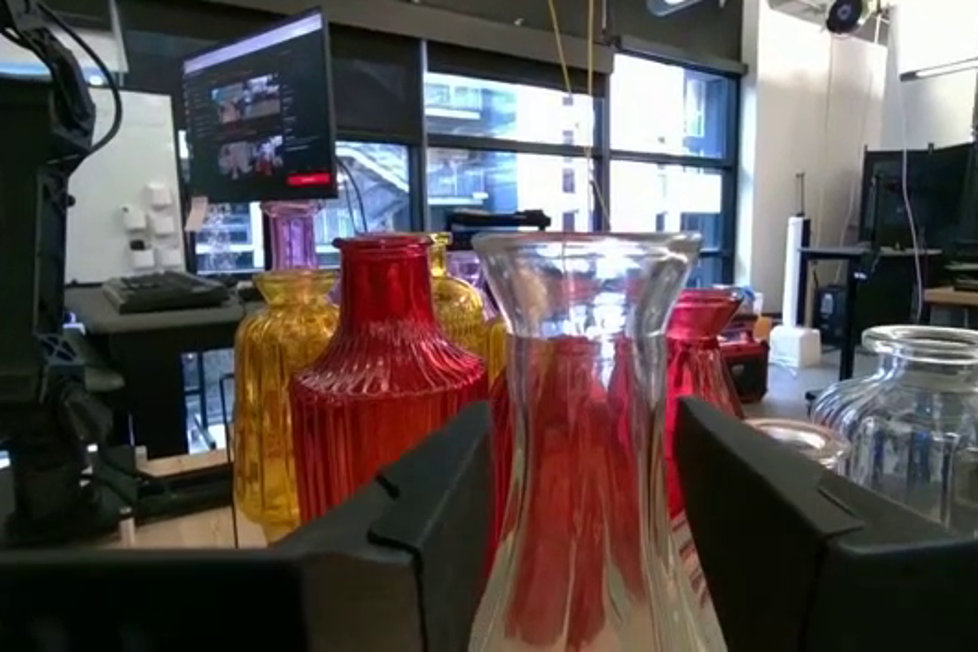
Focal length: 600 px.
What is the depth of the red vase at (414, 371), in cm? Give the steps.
Real size ≈ 5.5 cm
Endpoints: (292, 383), (483, 365)
Size in the image = √((483 − 292)² + (383 − 365)²) = 192 px
Depth = focal length × real size / size in the image = 600 × 5.5 / 192 = 17.2 cm
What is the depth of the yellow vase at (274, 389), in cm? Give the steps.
Real size ≈ 11.3 cm
Endpoints: (249, 517), (298, 270)
Size in the image = √((298 − 249)² + (517 − 270)²) = 252 px
Depth = focal length × real size / size in the image = 600 × 11.3 / 252 = 26.9 cm
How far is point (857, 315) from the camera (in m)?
3.543
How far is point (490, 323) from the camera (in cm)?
31.7
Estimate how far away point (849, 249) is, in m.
3.241
